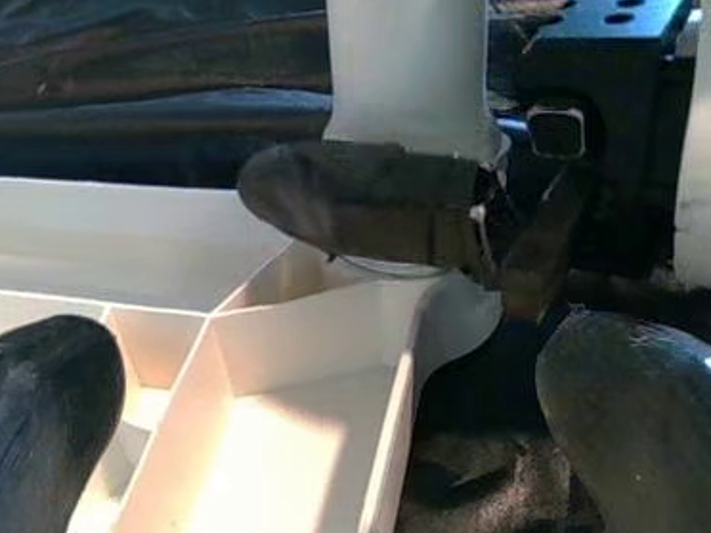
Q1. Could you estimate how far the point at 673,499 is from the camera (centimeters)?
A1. roughly 7.9 centimeters

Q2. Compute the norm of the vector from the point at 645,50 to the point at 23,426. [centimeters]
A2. roughly 11.5 centimeters

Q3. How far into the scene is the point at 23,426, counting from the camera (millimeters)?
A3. roughly 70 millimeters

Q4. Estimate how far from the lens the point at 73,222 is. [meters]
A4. roughly 0.217 meters

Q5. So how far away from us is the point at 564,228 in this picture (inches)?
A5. roughly 5.7 inches

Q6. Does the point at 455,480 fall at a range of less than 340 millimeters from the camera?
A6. yep

